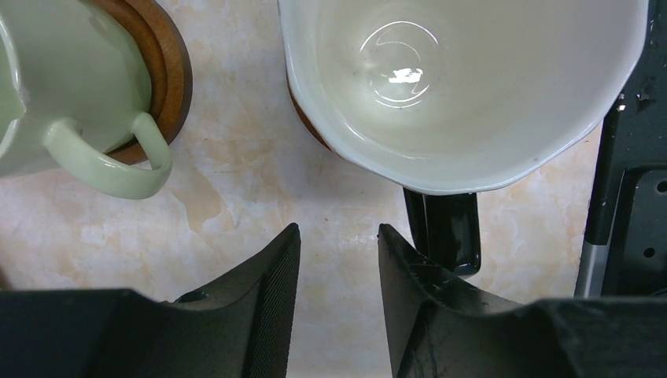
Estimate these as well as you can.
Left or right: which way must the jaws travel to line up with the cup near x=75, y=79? left
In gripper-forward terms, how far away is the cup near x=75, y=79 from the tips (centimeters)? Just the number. 3.5
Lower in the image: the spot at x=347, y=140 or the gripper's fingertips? the gripper's fingertips
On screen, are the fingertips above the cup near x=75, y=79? no
